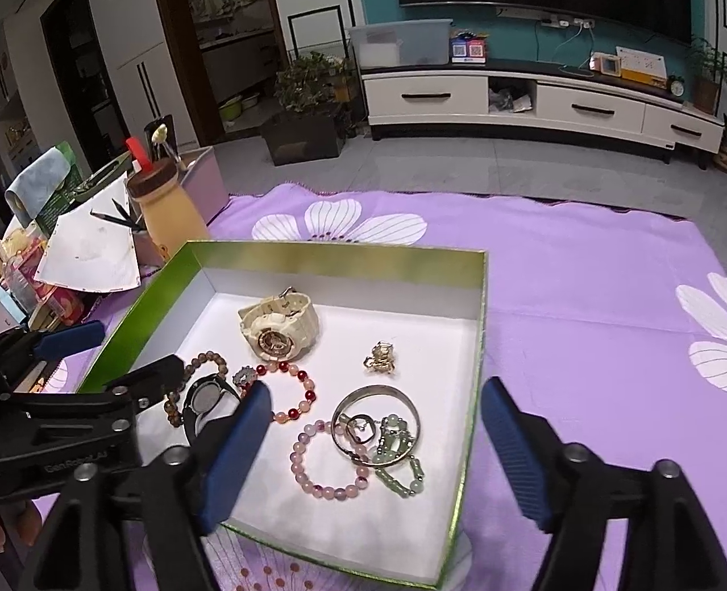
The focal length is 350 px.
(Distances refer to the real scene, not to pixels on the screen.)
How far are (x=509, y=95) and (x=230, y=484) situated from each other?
1839mm

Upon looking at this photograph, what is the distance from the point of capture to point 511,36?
134.2 centimetres

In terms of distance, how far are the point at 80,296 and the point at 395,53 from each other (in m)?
1.602

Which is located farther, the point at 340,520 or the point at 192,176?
the point at 192,176

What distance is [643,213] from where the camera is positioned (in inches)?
13.40

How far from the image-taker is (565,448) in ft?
0.225

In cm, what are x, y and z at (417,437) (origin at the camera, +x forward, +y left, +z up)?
(21.2, -3.4, -9.2)

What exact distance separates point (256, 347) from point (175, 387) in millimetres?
108

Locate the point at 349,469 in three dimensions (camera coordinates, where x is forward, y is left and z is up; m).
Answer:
(0.209, 0.010, -0.113)

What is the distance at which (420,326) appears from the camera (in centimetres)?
28.2

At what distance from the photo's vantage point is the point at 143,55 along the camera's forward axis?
1762 millimetres

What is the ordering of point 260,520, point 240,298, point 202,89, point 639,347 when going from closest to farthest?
point 260,520
point 639,347
point 240,298
point 202,89

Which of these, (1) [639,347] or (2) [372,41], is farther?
(2) [372,41]

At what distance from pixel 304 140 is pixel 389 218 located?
142.8cm

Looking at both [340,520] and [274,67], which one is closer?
[340,520]

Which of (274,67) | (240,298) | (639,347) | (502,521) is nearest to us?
(502,521)

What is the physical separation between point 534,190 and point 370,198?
105.3cm

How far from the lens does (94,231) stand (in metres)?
0.387

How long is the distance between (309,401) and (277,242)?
128 millimetres

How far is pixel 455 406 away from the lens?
22.8cm

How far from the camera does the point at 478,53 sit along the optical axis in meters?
1.316

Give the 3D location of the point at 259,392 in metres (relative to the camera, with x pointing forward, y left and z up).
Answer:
(0.103, 0.033, -0.030)

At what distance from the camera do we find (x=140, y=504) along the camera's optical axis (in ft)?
0.191
